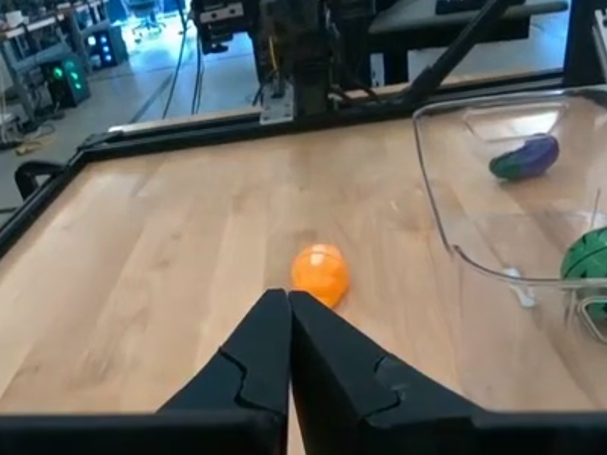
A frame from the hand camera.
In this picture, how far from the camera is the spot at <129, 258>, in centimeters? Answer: 48.1 centimeters
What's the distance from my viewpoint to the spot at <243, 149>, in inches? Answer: 27.8 inches
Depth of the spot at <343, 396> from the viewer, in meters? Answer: 0.067 meters
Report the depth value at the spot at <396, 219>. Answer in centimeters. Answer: 48.7 centimeters
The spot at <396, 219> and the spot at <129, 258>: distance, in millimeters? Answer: 267 millimeters
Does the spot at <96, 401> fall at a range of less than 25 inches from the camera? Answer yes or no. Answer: yes
